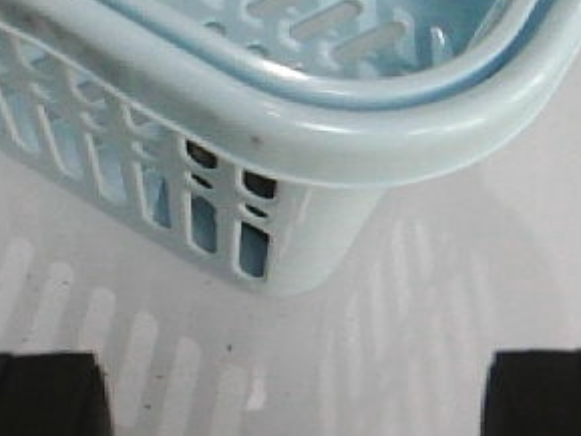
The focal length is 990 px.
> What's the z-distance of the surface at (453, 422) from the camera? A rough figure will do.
I'd estimate 38 centimetres.
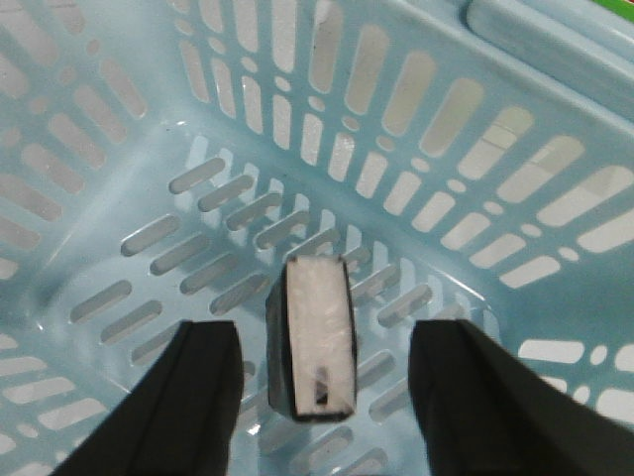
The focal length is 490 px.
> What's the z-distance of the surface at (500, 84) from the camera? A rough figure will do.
I'd estimate 16 centimetres.
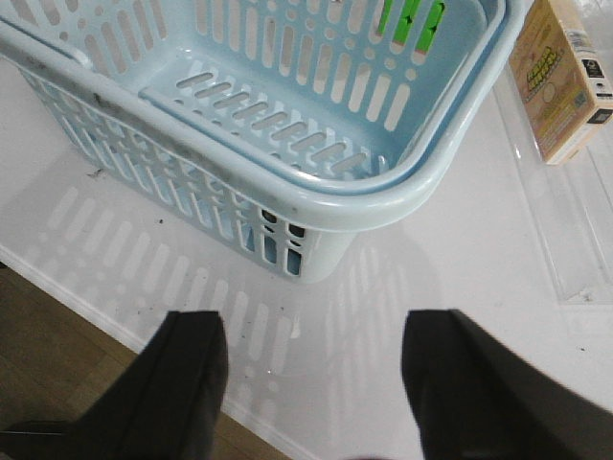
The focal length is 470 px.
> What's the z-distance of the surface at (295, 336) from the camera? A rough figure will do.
I'd estimate 36 centimetres.
